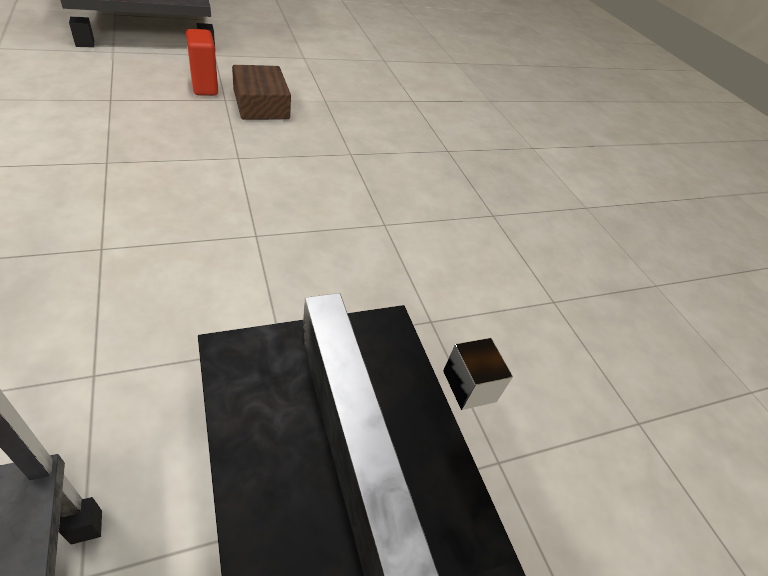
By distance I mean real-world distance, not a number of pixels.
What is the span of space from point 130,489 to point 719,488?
1.88 m

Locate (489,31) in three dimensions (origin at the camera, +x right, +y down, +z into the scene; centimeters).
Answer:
(96.1, -233.7, 448.1)

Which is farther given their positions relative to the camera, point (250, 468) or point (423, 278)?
point (423, 278)

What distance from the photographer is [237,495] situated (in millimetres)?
791

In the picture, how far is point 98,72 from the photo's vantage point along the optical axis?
2860mm

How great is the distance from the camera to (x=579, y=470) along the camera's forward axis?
1641mm

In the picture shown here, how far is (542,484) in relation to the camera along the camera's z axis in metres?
1.58

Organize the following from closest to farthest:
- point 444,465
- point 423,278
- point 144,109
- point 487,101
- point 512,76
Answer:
point 444,465 < point 423,278 < point 144,109 < point 487,101 < point 512,76

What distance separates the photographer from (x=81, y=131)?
245.0 centimetres

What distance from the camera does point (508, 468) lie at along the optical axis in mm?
1603

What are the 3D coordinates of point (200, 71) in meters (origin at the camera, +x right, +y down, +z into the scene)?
(-1.029, -1.214, 2.759)

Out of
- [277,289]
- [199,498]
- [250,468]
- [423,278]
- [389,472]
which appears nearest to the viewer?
[389,472]

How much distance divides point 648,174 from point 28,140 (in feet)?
11.36

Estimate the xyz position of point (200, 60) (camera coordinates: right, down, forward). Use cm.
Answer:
(-101.4, -125.7, 271.6)

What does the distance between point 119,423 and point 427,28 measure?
4022mm

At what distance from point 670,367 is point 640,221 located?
1.03 metres

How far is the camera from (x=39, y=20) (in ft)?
10.42

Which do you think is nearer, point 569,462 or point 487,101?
point 569,462

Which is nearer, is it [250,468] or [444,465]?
[250,468]

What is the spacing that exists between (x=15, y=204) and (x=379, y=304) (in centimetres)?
156.5

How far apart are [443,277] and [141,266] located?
1236 millimetres

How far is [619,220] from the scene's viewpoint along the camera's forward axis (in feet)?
8.89

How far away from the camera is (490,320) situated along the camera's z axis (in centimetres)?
203.8
